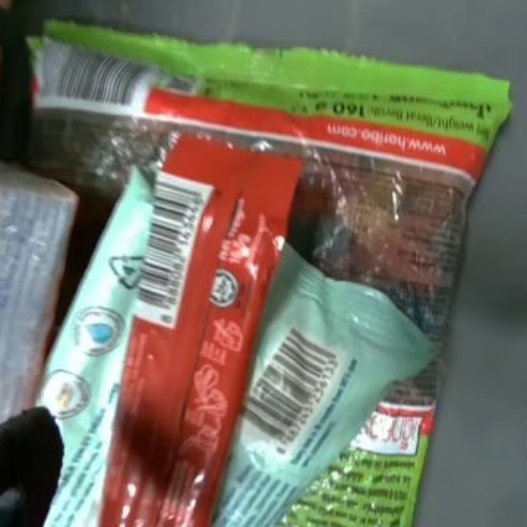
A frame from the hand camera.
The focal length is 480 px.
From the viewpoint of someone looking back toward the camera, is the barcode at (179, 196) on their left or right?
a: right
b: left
a

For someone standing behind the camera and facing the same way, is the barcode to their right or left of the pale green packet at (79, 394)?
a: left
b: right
b

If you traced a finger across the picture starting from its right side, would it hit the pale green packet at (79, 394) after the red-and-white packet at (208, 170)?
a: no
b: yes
b

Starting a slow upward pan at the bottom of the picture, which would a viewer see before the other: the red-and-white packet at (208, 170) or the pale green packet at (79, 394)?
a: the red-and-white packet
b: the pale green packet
b

